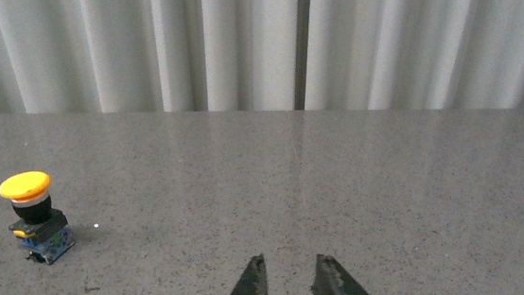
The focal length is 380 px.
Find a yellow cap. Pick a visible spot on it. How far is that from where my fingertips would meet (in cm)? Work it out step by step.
Where the fingertips would meet: at (276, 266), depth ≈ 10.0 cm
Yellow cap: at (26, 186), depth ≈ 30.6 cm
Forward = object depth - fingertip depth = 30.6 - 10.0 = 20.6 cm
Right of the fingertips ≈ -18.8 cm
Down from the fingertips ≈ -1.9 cm
Straight-line distance = √(forward² + right² + down²) = √(20.6² + (-18.8)² + (-1.9)²) = 28.0 cm
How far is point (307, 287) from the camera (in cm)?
30.4
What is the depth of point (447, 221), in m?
0.381
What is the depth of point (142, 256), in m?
0.340
